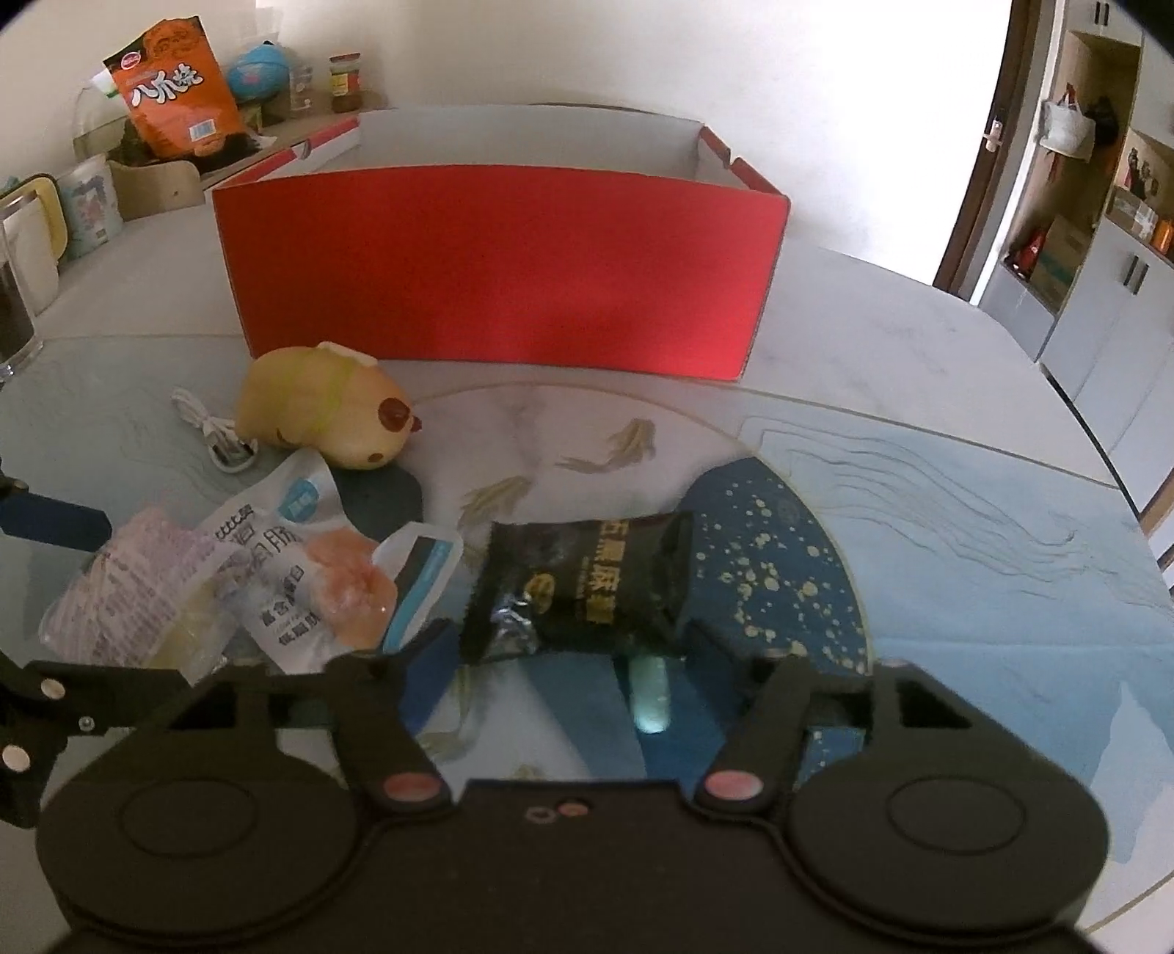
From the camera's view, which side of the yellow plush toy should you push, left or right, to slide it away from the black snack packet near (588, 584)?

right

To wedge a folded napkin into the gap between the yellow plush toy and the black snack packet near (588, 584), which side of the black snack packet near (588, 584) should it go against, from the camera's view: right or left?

left

